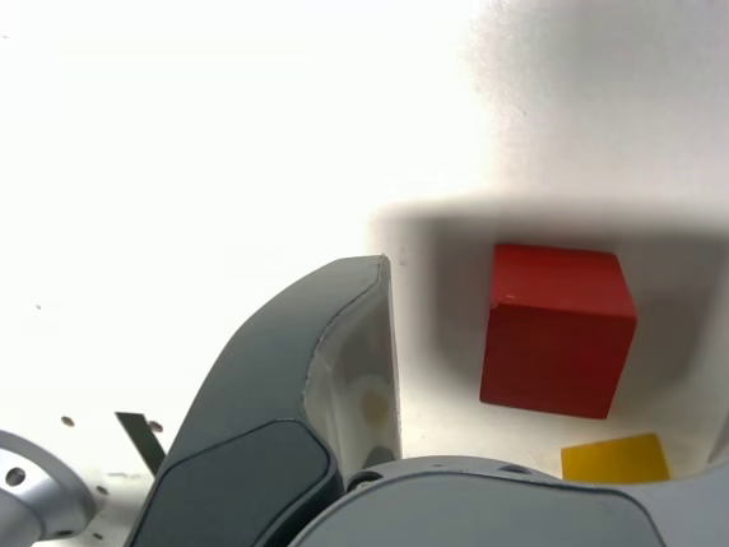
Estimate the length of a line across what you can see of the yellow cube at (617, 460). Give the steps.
Actual size ≈ 4.1 cm
Opposite edges: (561, 467), (664, 456)
Apparent size = sqrt((664 - 561)^2 + (467 - 456)^2) = 104 px
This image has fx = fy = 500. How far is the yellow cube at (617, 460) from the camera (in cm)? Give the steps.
Distance from the camera = focal length * actual size / apparent size = 500 * 4.1 / 104 = 19.7 cm
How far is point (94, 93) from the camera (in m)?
0.178
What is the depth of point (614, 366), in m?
0.147
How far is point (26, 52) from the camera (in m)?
0.175
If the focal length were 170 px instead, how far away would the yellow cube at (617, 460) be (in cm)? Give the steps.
Distance from the camera = focal length * actual size / apparent size = 170 * 4.1 / 104 = 6.7 cm
